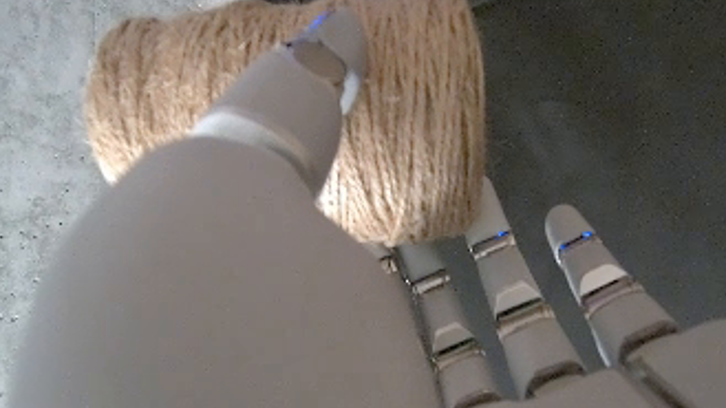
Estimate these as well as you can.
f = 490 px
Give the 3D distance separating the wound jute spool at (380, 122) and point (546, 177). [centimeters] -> 34.5
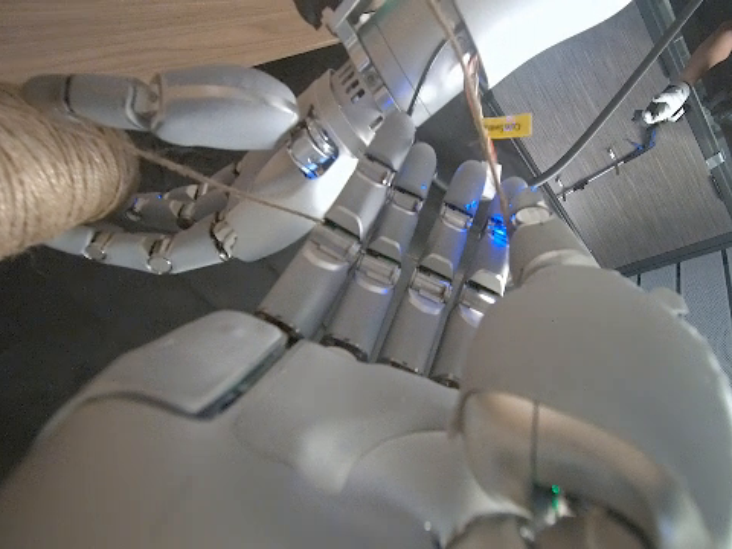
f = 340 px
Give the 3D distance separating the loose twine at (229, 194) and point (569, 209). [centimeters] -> 224.8
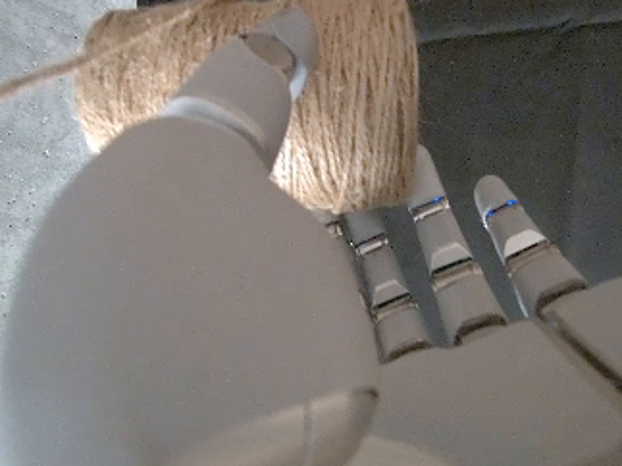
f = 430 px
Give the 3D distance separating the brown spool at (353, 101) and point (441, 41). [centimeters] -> 32.4
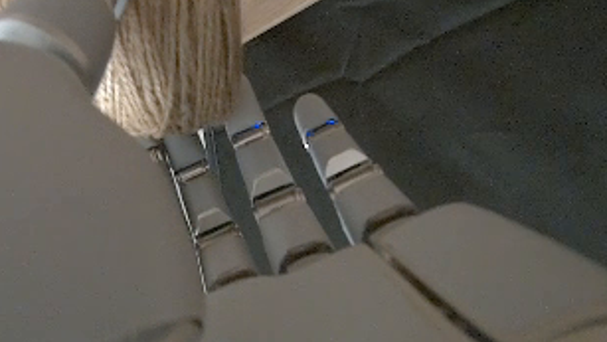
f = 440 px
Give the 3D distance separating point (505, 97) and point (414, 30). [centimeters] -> 11.2
